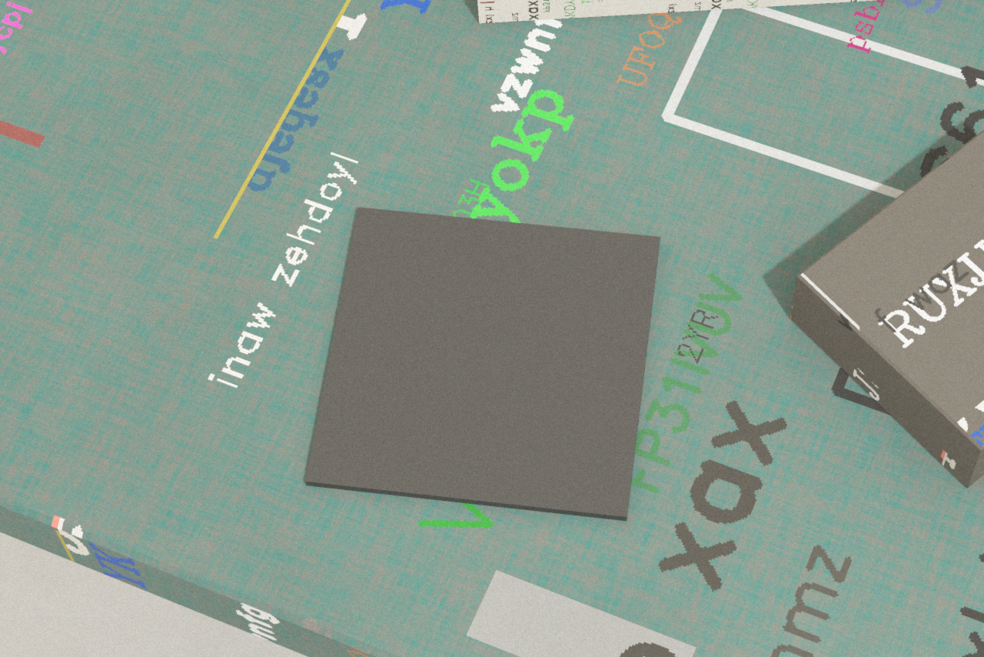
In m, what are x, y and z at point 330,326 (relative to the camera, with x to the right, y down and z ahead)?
(-0.050, -0.001, 0.691)

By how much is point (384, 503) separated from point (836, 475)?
13.3 cm

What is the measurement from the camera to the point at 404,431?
0.67 metres

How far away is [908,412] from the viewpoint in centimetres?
65.8

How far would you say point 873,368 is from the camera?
65.9 centimetres

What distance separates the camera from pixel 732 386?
676 mm

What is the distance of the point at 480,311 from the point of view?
68.8 centimetres

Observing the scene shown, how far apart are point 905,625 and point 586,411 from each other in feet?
0.37

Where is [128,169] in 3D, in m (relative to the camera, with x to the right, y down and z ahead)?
(-0.117, -0.051, 0.721)

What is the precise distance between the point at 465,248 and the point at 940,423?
0.16 metres

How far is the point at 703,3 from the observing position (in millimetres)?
738

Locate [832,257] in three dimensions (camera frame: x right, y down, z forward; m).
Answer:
(0.100, -0.021, 0.664)

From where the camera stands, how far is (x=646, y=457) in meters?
0.67

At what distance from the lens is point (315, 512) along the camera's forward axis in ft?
2.17

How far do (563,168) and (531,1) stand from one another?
59mm

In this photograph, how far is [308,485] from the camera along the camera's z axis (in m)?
0.67

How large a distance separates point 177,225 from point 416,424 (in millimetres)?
106

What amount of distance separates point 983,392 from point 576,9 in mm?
193
